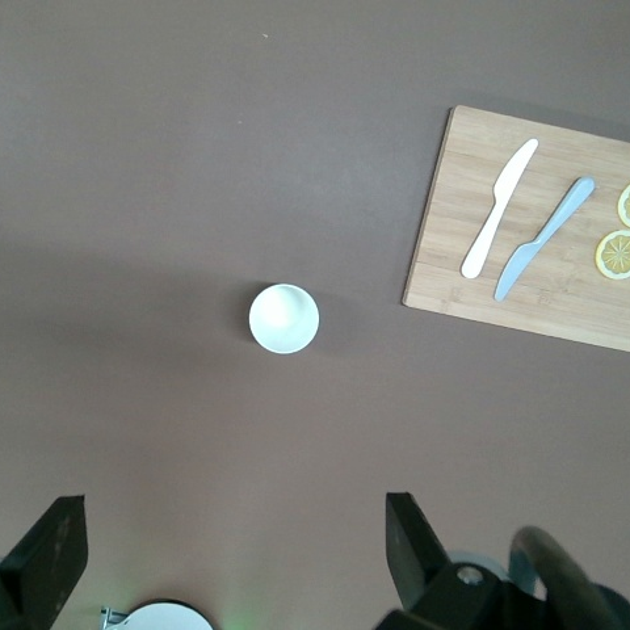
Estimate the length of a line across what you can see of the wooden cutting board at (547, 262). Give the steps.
True size: about 24.2 cm
Endpoints: (532, 333), (577, 132)
Size in the image = sqrt((577 - 532)^2 + (333 - 132)^2) = 206 px
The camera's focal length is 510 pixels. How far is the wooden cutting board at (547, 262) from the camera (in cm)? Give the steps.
Distance from the camera = focal length * true size / size in the image = 510 * 24.2 / 206 = 59.9 cm
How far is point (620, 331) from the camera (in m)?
0.64
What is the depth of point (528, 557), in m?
0.11
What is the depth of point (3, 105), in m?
0.59
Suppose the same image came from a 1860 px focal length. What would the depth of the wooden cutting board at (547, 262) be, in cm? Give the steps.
Distance from the camera = focal length * true size / size in the image = 1860 * 24.2 / 206 = 218.5 cm
